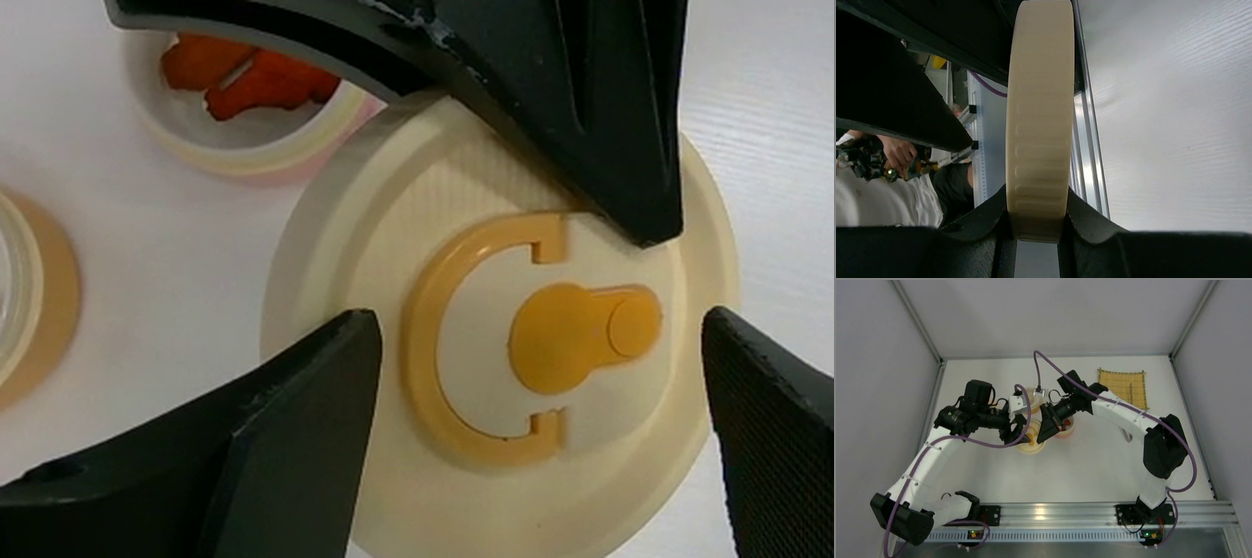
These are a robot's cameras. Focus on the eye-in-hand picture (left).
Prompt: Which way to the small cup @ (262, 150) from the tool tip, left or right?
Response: That's left.

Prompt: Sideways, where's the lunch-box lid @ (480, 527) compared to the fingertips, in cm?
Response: Probably 1 cm left.

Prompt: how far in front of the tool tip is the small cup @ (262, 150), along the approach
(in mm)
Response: It's 161 mm.

